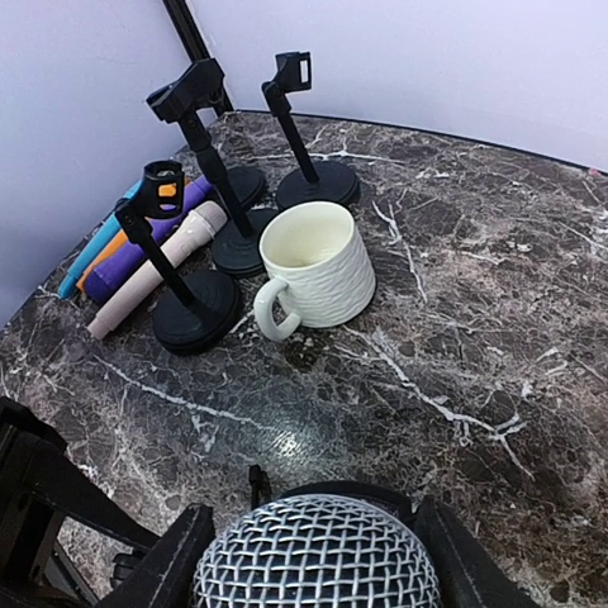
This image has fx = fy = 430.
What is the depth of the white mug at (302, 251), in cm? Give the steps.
Physical size ≈ 12.0 cm
Endpoints: (290, 208), (323, 326)
Size in the image = √((323 − 290)² + (326 − 208)²) = 123 px
Distance = focal length × physical size / size in the image = 430 × 12.0 / 123 = 42.0 cm
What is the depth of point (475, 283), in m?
0.412
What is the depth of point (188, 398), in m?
0.423
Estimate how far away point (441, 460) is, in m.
0.319
